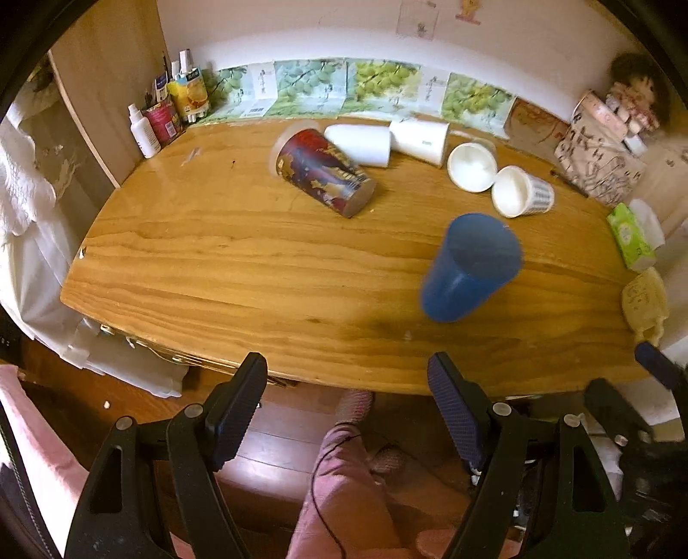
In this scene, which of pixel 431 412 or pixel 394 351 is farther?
pixel 431 412

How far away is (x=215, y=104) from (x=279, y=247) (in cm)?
49.6

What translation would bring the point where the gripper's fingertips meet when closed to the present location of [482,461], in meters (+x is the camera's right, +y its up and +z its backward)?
(0.039, -0.014, 0.075)

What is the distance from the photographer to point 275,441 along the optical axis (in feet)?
2.610

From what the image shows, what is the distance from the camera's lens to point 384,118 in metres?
0.417

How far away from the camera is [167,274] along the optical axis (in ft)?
0.879

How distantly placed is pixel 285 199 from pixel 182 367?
2.707ft

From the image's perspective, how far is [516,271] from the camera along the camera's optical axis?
0.532 feet

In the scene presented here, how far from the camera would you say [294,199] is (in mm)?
317

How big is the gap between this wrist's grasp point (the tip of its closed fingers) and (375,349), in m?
0.111

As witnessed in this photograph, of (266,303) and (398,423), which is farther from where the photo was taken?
(398,423)

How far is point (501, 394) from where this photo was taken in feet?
0.698

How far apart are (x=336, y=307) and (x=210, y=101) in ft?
1.979

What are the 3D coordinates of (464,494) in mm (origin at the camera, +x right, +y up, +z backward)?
(460, -795, -701)

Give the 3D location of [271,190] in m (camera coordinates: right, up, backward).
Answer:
(-0.097, 0.128, -0.324)

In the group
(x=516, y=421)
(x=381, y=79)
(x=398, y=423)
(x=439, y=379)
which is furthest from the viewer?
(x=398, y=423)

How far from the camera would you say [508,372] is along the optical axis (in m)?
0.222

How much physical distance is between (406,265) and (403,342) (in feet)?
0.277

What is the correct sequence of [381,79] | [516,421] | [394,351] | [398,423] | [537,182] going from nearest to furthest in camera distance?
1. [516,421]
2. [394,351]
3. [537,182]
4. [381,79]
5. [398,423]

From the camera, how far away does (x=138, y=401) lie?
80.7 cm

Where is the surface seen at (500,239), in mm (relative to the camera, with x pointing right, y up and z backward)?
(119, 37, -175)

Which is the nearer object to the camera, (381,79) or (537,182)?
(537,182)

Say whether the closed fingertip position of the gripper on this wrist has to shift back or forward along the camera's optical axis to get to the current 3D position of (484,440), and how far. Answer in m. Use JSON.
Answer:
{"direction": "back", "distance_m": 0.071}

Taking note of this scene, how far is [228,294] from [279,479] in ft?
2.736

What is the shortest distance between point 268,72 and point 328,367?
22.72 inches

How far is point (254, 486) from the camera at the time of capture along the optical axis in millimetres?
716

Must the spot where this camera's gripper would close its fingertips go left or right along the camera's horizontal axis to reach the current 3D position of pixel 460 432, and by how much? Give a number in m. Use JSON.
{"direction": "right", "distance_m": 0.039}
